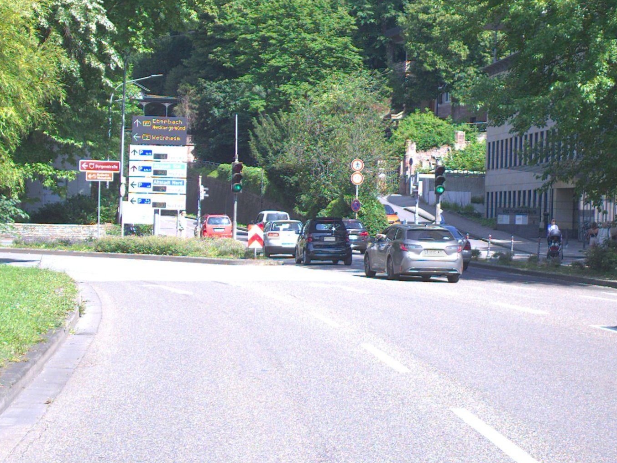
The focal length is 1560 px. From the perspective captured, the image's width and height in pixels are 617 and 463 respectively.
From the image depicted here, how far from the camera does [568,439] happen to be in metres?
10.5

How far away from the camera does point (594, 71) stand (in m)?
39.2

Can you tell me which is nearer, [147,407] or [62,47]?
[147,407]

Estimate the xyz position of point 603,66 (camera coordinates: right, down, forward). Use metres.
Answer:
(7.57, -4.20, 39.97)

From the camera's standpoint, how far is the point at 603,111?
40.3 metres

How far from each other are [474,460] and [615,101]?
3192cm

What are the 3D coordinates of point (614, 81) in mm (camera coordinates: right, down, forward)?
(7526, -3665, 38403)

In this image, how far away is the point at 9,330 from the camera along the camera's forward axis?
639 inches

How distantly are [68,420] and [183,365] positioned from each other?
4267 millimetres

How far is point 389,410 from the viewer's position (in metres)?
12.1

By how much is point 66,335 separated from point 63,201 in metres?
63.5

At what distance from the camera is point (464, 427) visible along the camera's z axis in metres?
11.1

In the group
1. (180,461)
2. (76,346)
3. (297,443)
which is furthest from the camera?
(76,346)

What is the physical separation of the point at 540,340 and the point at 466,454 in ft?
30.0

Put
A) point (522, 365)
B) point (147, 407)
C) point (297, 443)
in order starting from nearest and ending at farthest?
point (297, 443)
point (147, 407)
point (522, 365)

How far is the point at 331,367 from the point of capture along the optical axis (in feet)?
51.0

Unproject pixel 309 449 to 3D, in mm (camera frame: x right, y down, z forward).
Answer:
(8, 1394, 10094)

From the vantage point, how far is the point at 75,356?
1645 centimetres

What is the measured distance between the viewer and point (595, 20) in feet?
127

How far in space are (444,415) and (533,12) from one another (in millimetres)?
29878

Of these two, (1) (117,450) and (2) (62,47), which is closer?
(1) (117,450)

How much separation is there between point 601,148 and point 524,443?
1449 inches

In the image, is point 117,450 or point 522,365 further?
point 522,365
